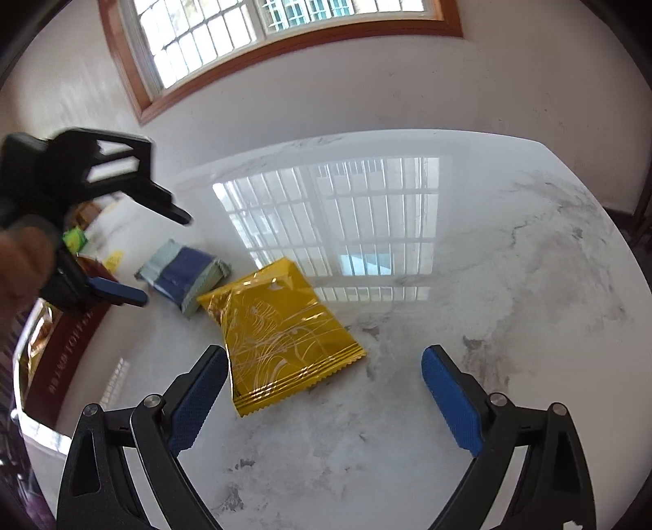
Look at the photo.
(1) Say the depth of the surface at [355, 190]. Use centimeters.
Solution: 24
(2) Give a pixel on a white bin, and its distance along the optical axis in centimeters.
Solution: No white bin in this image
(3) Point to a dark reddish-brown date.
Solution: Dark reddish-brown date not visible
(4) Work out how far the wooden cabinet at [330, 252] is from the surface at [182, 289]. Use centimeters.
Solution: No wooden cabinet in this image
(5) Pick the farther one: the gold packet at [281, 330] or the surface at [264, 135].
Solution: surface at [264, 135]
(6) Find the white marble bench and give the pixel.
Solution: [468, 285]
